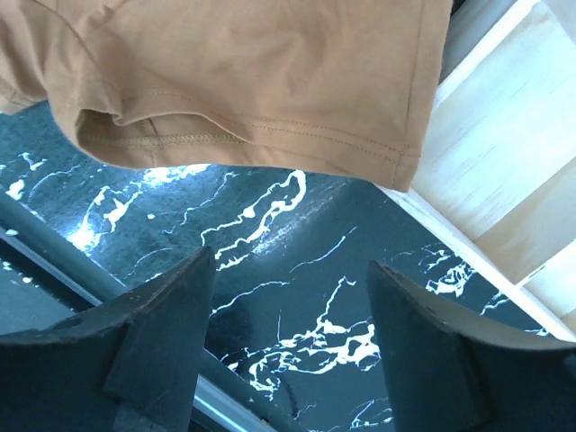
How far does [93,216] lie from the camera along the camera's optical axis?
0.21 m

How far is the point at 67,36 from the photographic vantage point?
0.503 feet

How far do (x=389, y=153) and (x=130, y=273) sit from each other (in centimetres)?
18.2

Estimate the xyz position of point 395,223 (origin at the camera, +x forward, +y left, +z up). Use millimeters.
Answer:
(224, -66, -2)

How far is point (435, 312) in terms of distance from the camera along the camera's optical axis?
0.09 m

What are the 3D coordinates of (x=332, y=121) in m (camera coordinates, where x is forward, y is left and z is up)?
(0.163, -0.019, 0.045)

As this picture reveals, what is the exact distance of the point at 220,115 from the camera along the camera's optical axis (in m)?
0.18

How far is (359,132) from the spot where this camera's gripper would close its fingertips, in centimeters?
6.6

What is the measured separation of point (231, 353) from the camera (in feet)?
0.89

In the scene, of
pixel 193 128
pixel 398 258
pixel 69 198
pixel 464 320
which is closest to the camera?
pixel 464 320

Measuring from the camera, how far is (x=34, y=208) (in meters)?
0.21

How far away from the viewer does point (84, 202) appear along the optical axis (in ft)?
0.68

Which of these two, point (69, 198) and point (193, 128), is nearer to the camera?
point (193, 128)

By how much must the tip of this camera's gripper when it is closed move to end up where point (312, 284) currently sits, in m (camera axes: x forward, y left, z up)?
(0.094, -0.016, -0.025)

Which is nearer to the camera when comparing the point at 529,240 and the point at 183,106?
the point at 183,106

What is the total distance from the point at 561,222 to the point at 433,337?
0.526 ft

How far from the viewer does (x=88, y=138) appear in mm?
145

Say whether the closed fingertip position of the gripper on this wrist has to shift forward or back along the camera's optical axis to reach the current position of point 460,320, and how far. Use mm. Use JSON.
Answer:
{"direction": "back", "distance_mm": 68}

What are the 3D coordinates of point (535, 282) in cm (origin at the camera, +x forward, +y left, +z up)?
(24.2, -17.0, -4.3)

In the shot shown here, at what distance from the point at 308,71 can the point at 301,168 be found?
4.7 centimetres

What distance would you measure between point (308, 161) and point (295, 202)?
42 millimetres

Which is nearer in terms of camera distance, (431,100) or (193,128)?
(431,100)

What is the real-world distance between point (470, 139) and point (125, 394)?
0.20 m

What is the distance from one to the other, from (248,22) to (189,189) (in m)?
0.10

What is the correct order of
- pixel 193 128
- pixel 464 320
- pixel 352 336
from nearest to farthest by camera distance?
pixel 464 320 → pixel 193 128 → pixel 352 336

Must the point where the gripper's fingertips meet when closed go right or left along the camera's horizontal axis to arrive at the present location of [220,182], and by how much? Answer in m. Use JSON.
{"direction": "left", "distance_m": 0.039}

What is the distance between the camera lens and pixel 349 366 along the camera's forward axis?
0.929 ft
